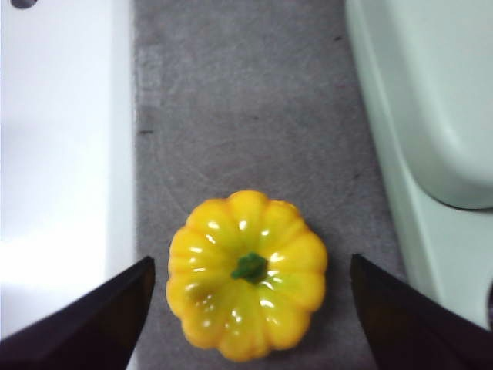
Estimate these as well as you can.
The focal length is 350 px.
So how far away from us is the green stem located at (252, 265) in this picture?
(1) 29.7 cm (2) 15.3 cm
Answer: (2)
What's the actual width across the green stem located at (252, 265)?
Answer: 1.3 cm
